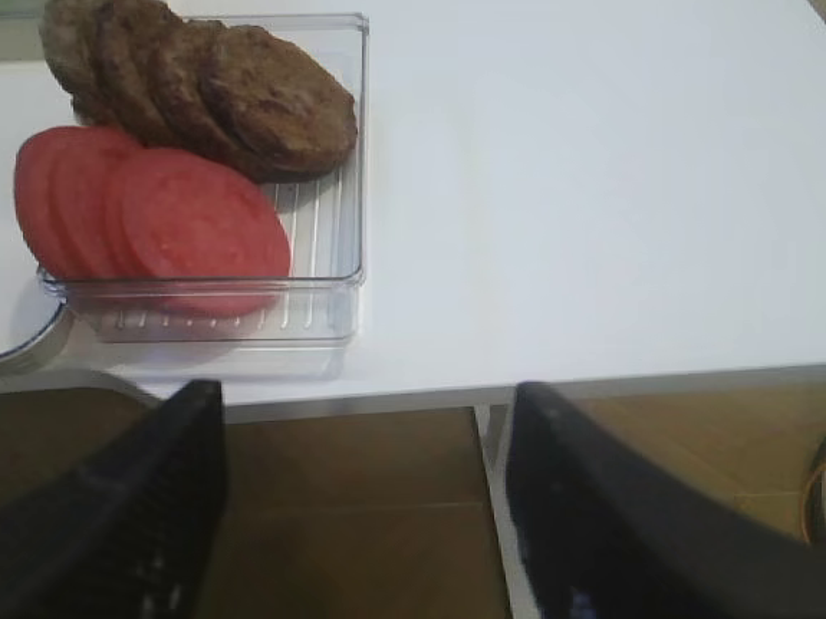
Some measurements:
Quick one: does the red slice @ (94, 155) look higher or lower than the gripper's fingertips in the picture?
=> In the picture, the red slice @ (94, 155) appears higher than the gripper's fingertips.
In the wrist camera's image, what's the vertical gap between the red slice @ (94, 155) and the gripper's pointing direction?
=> Moving 0.3 in up aligns it.
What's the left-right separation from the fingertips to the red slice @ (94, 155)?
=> For the red slice @ (94, 155): 4.7 in left.
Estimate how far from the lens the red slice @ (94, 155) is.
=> 12.3 in from the camera.
